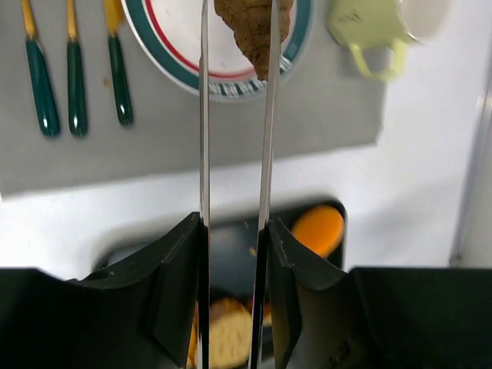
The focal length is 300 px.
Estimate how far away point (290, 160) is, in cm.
40.1
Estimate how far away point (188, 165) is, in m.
0.34
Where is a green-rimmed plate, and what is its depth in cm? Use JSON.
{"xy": [164, 26], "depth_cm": 28.3}
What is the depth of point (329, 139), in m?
0.41
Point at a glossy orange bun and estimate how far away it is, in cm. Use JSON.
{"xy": [318, 230], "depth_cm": 40.3}
